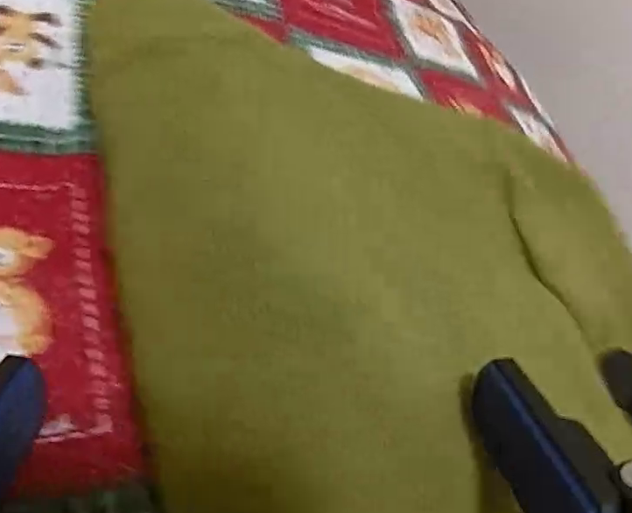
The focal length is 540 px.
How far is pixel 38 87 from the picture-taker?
0.150 metres

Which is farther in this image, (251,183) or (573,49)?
(573,49)

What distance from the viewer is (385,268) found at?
131 millimetres

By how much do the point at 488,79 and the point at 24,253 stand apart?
0.360 metres

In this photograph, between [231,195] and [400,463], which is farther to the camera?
[231,195]

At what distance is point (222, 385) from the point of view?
4.25 inches

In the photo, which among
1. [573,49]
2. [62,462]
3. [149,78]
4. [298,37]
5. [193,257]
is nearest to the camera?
[62,462]

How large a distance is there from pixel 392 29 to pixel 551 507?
311 mm

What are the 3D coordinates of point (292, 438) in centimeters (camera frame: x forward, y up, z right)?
(10.2, -3.6, -0.4)

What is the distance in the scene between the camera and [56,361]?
11.1 cm

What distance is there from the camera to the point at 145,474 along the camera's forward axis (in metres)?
0.109

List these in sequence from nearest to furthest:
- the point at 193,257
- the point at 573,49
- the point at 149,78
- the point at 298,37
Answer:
the point at 193,257
the point at 149,78
the point at 298,37
the point at 573,49

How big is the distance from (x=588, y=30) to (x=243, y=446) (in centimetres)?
140.4

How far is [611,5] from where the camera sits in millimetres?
1087

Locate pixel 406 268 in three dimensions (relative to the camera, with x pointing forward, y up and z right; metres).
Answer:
(0.136, -0.003, 0.023)

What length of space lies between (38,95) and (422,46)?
0.871 ft

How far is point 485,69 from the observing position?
39.3 cm

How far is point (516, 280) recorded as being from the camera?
0.541ft

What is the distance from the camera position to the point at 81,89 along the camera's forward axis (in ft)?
0.524

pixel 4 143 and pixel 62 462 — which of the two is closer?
pixel 62 462

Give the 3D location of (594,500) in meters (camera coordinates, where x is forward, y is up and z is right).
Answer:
(0.073, -0.040, 0.046)

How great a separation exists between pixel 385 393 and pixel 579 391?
0.080 m

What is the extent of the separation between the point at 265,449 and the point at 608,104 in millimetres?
1328
